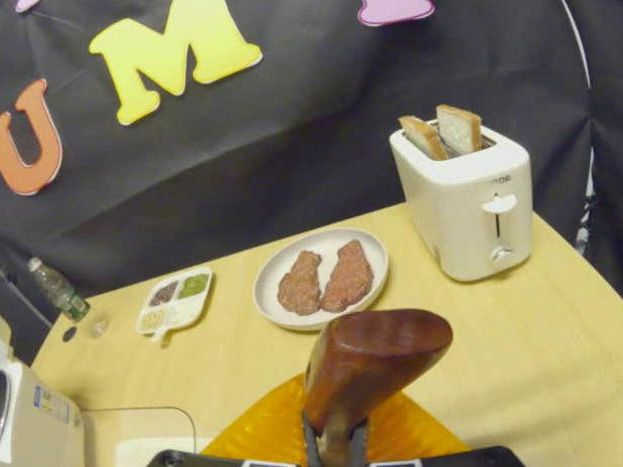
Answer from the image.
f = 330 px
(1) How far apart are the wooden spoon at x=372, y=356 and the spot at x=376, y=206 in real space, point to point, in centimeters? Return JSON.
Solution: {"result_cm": 68.5}
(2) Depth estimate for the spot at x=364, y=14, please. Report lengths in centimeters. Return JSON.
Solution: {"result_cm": 51.1}
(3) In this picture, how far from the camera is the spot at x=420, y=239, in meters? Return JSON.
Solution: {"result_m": 0.468}
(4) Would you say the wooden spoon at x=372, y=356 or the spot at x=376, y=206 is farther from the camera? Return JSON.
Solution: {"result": "spot at x=376, y=206"}
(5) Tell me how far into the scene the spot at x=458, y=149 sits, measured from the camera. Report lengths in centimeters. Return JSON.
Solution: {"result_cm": 37.0}
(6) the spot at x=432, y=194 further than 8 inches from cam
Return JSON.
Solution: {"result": true}
